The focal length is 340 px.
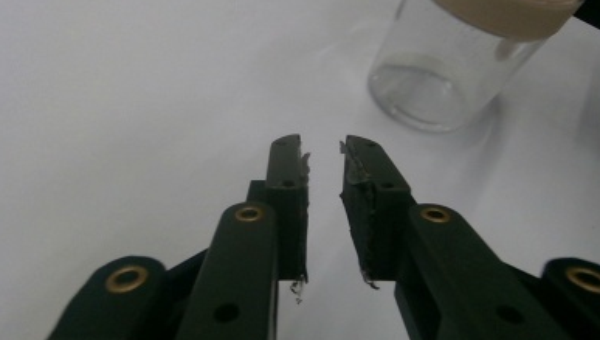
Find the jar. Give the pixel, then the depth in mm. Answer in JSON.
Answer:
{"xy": [461, 56], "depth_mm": 175}

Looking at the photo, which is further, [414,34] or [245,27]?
[245,27]

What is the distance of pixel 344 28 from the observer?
0.27 meters

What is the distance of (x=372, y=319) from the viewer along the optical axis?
5.99 inches

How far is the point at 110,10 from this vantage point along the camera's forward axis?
23.4 centimetres

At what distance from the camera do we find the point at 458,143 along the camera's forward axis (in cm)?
22.4

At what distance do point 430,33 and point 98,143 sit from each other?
0.18 metres

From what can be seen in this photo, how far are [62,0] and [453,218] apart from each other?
0.28 m

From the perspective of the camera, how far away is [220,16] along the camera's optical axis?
0.829 feet

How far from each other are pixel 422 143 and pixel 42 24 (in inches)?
10.10

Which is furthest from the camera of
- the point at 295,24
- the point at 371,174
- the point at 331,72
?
the point at 295,24

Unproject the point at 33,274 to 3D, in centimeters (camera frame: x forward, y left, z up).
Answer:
(13.7, 11.0, -4.3)

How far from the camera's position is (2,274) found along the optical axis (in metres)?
0.14

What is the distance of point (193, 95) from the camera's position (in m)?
0.20

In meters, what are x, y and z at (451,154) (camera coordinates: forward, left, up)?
(0.218, -0.099, 0.010)

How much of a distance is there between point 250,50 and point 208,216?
129 millimetres

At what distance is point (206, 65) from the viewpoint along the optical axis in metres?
0.22
